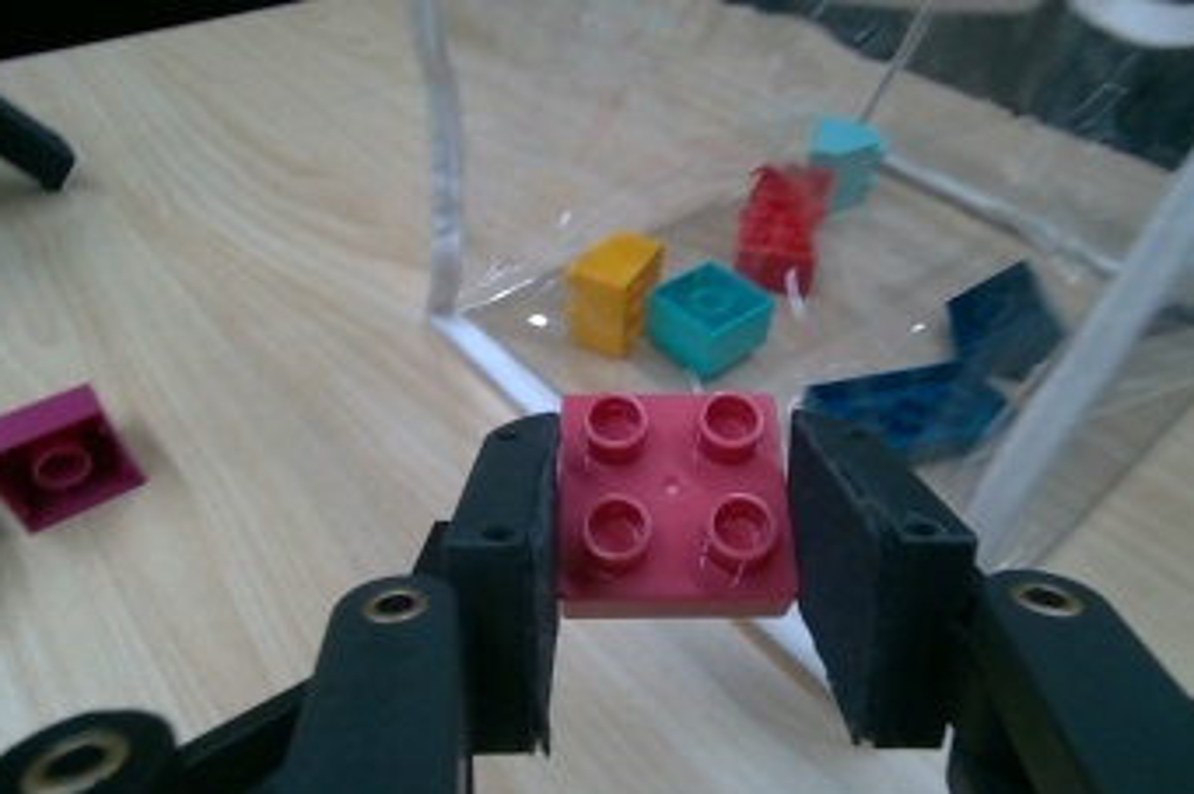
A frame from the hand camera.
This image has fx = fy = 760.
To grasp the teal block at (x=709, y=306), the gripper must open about 4 cm.
